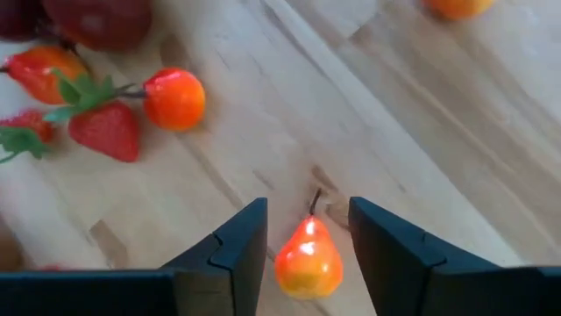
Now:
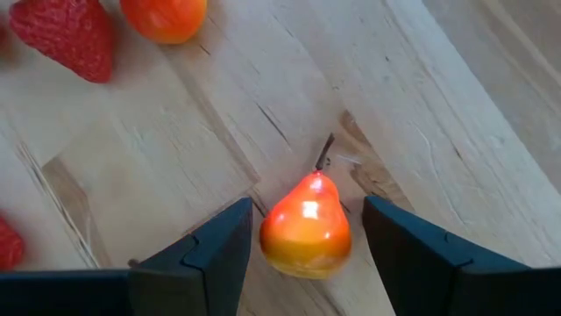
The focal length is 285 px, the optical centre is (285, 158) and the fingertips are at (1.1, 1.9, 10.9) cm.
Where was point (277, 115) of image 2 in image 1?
[267, 174]
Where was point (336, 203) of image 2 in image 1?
[328, 240]
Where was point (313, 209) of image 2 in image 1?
[312, 246]
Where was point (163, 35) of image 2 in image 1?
[177, 127]
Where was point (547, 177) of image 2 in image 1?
[468, 201]
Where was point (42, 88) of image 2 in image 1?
[86, 169]
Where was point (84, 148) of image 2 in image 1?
[122, 212]
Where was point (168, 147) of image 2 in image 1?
[187, 205]
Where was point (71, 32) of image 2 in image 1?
[111, 135]
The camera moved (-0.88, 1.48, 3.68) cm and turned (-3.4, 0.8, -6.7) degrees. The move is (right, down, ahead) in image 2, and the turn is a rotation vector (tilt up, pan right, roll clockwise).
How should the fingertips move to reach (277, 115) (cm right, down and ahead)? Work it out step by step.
Same point in image 1: (267, 174)
Lens distortion: small
Corrected for the turn = (267, 174) rotated by (3.4, -0.8, 6.7) degrees = (262, 155)
Disparity in y = 155 - 115 = 40 px
Pixels from centre = 155 - 158 = -3 px
Depth = (focal length · move down - pixels from centre · move ahead) / disparity = (285 · 1.48 - (-3) · 3.68) / 40 = (421.8 - (-11.04)) / 40 = 432.84 / 40 = 10.8 cm
Right of the camera = (x - centre x) · depth / focal length = (277 - 285) · 10.8 / 285 = -0.3 cm
Down from the camera = (y - centre y) · depth / focal length = (115 - 158) · 10.8 / 285 = -1.6 cm
From the fingertips = (right, down, depth) - fingertips = (-0.3, -1.6, 10.8) - (1.1, 1.9, 10.9) = (-1.4, -3.5, -0.1) cm
Would closing now pinch that exact spot? no
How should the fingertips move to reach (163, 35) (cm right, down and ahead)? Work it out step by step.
Same point in image 1: (177, 127)
Lens distortion: small
Corrected for the turn = (177, 127) rotated by (3.4, -0.8, 6.7) degrees = (177, 97)
Disparity in y = 97 - 35 = 62 px
Pixels from centre = 97 - 158 = -61 px
Depth = (focal length · move down - pixels from centre · move ahead) / disparity = (285 · 1.48 - (-61) · 3.68) / 62 = (421.8 - (-224.48)) / 62 = 646.28 / 62 = 10.4 cm
Right of the camera = (x - centre x) · depth / focal length = (163 - 285) · 10.4 / 285 = -4.5 cm
Down from the camera = (y - centre y) · depth / focal length = (35 - 158) · 10.4 / 285 = -4.5 cm
From the fingertips = (right, down, depth) - fingertips = (-4.5, -4.5, 10.4) - (1.1, 1.9, 10.9) = (-5.6, -6.4, -0.5) cm
Would closing now pinch that exact spot? no
